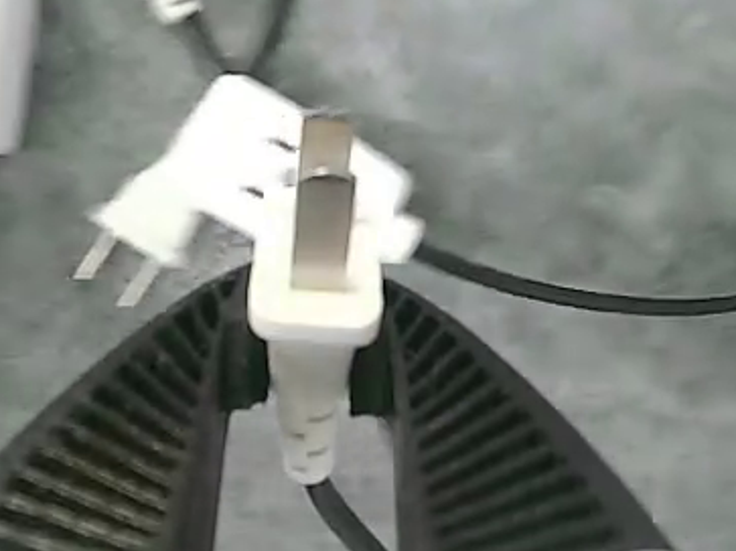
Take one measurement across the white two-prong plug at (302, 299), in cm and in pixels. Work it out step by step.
Actual size ≈ 1.7 cm
Endpoints: (248, 299), (382, 299)
Apparent size = 382 − 248 = 134 px
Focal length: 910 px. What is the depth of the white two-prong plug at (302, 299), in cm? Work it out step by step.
Distance = focal length × actual size ÷ apparent size = 910 × 1.7 ÷ 134 = 11.5 cm
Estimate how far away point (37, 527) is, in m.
0.082
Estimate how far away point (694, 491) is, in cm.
23.3
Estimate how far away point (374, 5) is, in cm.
22.7
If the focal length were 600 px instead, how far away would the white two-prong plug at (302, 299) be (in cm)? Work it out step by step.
Distance = focal length × actual size ÷ apparent size = 600 × 1.7 ÷ 134 = 7.6 cm
